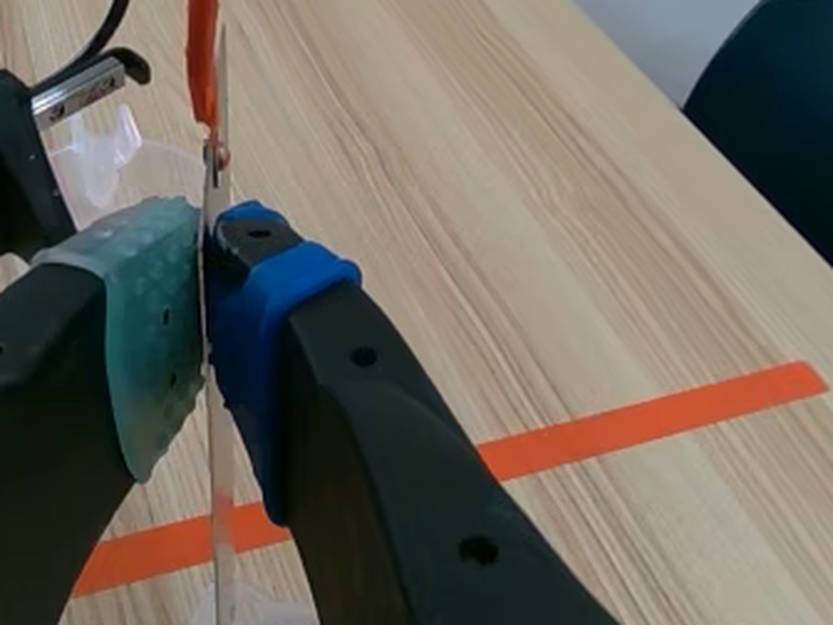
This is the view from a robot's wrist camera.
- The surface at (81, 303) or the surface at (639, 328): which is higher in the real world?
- the surface at (81, 303)
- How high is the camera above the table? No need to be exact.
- 36 centimeters
